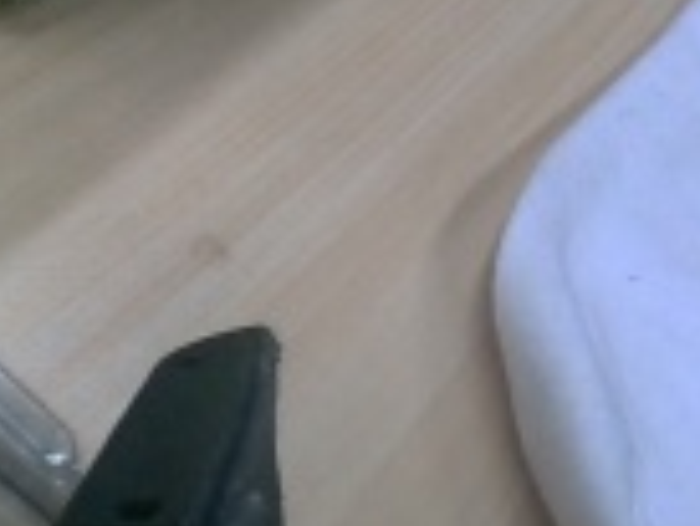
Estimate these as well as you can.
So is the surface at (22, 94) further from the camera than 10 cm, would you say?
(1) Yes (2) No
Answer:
1
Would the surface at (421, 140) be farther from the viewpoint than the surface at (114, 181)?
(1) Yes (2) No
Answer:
1
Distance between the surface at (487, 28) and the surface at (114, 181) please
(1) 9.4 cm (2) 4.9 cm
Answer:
1
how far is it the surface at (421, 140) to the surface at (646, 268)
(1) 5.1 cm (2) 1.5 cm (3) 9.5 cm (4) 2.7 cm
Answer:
1
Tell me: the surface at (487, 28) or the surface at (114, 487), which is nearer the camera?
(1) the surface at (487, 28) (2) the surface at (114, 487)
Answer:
2
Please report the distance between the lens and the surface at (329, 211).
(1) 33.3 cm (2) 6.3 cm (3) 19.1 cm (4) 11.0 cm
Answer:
3
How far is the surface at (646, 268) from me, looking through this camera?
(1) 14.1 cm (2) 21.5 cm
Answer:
2
